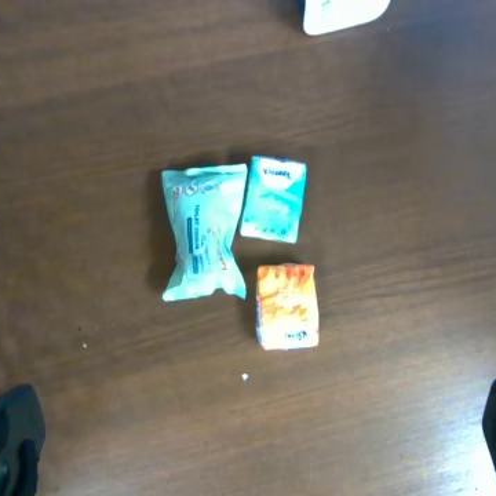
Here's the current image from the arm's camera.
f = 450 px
Operator: To drag the teal pouch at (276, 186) across to the orange packet, does it go up or down in the image?
Robot: down
Operator: Is the orange packet less broad than 9 cm? (Y/N)
Robot: Y
Operator: Is the width of the teal pouch smaller than 12 cm? (Y/N)
Robot: Y
